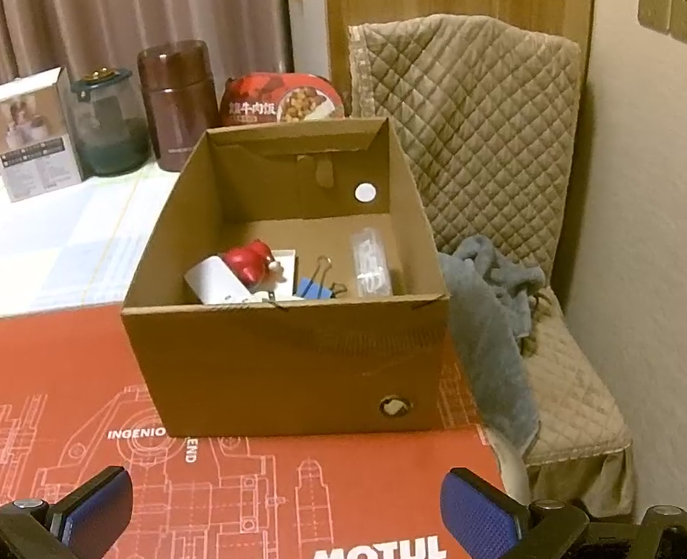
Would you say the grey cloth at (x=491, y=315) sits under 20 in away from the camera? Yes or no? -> no
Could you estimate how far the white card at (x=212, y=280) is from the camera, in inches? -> about 18.8 in
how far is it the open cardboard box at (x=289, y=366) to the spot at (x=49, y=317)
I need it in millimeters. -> about 344 mm
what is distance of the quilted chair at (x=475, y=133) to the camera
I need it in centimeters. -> about 90.8 cm
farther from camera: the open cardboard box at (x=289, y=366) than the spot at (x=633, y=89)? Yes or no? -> no
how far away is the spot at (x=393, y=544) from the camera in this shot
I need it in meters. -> about 0.328 m
